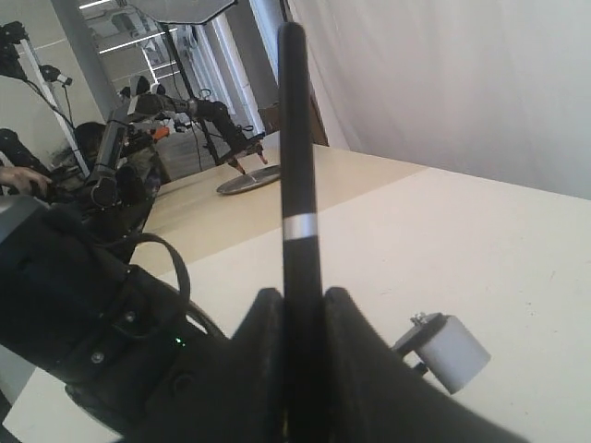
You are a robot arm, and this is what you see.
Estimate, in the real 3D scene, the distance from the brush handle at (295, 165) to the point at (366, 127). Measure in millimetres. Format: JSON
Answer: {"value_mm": 1589}
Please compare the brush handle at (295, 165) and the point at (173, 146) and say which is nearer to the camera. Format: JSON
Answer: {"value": "brush handle at (295, 165)"}
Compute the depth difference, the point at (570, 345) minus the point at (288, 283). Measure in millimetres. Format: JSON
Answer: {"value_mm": 245}
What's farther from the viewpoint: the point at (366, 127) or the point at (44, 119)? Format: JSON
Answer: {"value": "point at (44, 119)"}
